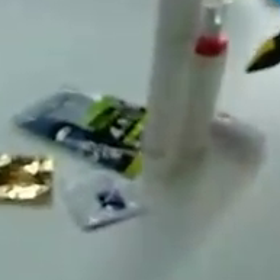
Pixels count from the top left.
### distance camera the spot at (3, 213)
247 millimeters

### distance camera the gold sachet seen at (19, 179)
280 millimeters

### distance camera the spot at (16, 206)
256 millimeters

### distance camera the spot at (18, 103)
382 millimeters

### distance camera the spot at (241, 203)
285 millimeters

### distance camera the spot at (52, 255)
224 millimeters

